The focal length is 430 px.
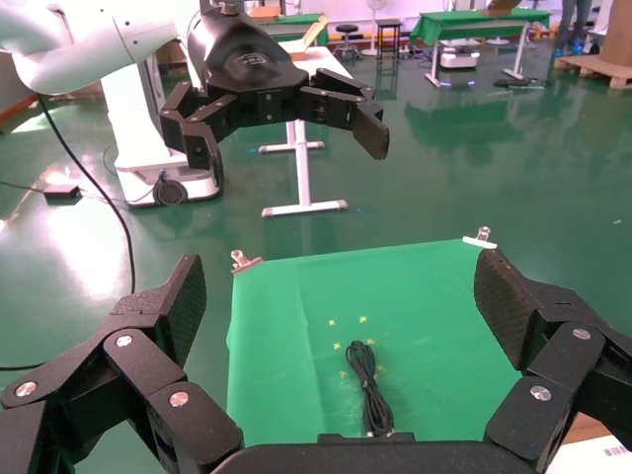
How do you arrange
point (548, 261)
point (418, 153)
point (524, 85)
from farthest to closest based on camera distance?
point (524, 85), point (418, 153), point (548, 261)

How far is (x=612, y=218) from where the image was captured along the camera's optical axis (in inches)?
44.23

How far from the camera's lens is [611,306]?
0.837m

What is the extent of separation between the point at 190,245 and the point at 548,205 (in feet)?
3.161

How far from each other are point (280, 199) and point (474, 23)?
1903 millimetres

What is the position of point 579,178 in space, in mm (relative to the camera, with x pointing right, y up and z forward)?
(814, 182, 1334)

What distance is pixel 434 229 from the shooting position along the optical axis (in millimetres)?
1100

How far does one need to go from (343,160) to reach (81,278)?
0.896m

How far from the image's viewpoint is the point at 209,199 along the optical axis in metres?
1.260

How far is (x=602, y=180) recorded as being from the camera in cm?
132.1

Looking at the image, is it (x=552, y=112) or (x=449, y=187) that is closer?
(x=449, y=187)

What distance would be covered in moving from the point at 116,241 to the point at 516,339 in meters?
1.098

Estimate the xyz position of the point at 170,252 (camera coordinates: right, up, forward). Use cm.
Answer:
(-35.1, -3.7, 103.4)

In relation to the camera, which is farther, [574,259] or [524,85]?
[524,85]

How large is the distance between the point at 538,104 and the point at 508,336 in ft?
7.249

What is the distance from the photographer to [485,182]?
4.344 feet

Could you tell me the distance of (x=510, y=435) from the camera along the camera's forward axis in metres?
0.072

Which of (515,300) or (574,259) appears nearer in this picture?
(515,300)

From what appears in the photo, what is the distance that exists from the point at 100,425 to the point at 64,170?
5.267 ft

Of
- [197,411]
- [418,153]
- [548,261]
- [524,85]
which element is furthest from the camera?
[524,85]

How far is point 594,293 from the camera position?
872 millimetres

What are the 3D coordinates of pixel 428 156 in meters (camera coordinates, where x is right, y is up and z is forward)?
(0.390, 0.280, 1.509)

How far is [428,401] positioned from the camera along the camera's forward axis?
18.63 inches
